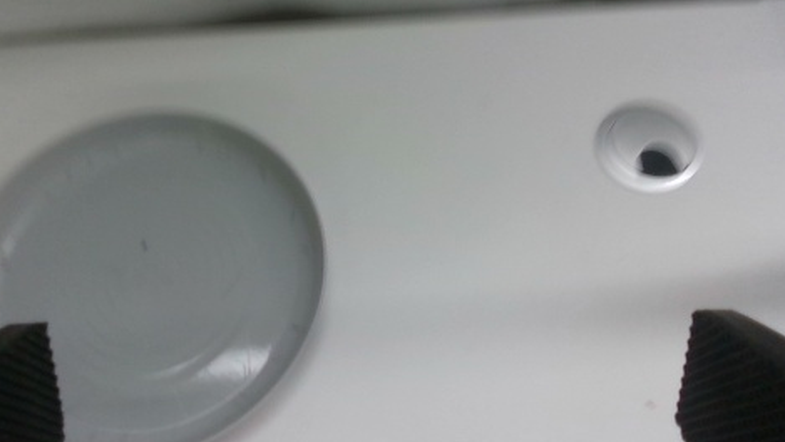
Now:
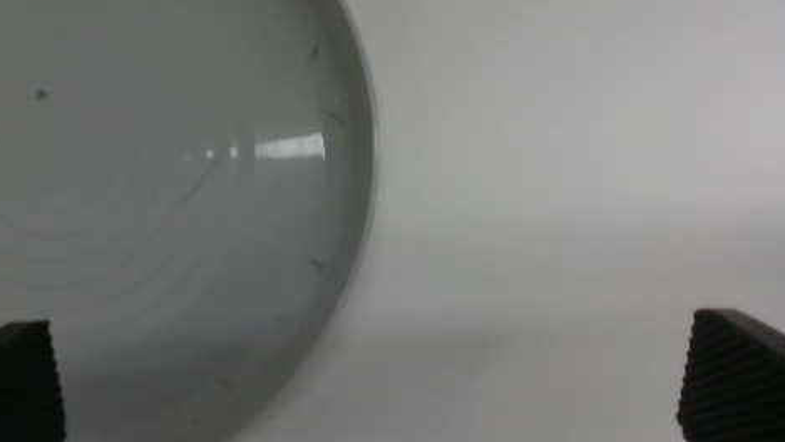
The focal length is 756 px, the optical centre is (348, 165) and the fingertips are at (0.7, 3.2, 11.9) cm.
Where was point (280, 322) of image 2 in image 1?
[274, 361]
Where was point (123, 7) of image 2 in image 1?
[188, 200]
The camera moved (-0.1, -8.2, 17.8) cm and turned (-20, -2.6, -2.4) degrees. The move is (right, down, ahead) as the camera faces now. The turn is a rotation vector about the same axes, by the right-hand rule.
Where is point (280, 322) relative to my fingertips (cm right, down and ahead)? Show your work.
Same point in image 1: (274, 361)
Lens distortion: small
Corrected for the turn = (274, 361) rotated by (20, 2.6, 2.4) degrees = (308, 90)
Parallax in y = 90 - 322 = -232 px
Pixels from centre = 90 - 165 = -75 px
Depth = (focal length * move down - pixels from centre * move ahead) / parallax = (756 * (-8.2) - (-75) * 17.8) / (-232) = (-6199.2 - (-1335)) / (-232) = -4864.2 / (-232) = 21.0 cm
Right of the camera = (x - centre x) * depth / focal length = (280 - 348) * 21.0 / 756 = -1.9 cm
Down from the camera = (y - centre y) * depth / focal length = (322 - 165) * 21.0 / 756 = 4.4 cm
From the fingertips = (right, down, depth) - fingertips = (-1.9, 4.4, 21.0) - (0.7, 3.2, 11.9) = (-2.6, 1.2, 9.1) cm
If I closed now, would that point be between the fingertips? no
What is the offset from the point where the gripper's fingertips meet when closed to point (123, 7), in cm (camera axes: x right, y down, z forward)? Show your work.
Same point in image 1: (188, 200)
Lens distortion: small
Corrected for the turn = (188, 200) rotated by (20, 2.6, 2.4) degrees = (221, -77)
Parallax in x = 221 - 123 = 98 px
Pixels from centre = 221 - 348 = -127 px
Depth = (focal length * move right - pixels from centre * move ahead) / parallax = (756 * (-0.1) - (-127) * 17.8) / 98 = (-75.6 - (-2260.6)) / 98 = 2185 / 98 = 22.3 cm
Right of the camera = (x - centre x) * depth / focal length = (123 - 348) * 22.3 / 756 = -6.6 cm
Down from the camera = (y - centre y) * depth / focal length = (7 - 165) * 22.3 / 756 = -4.7 cm
From the fingertips = (right, down, depth) - fingertips = (-6.6, -4.7, 22.3) - (0.7, 3.2, 11.9) = (-7.3, -7.9, 10.4) cm
If I closed now, would that point be between the fingertips? no
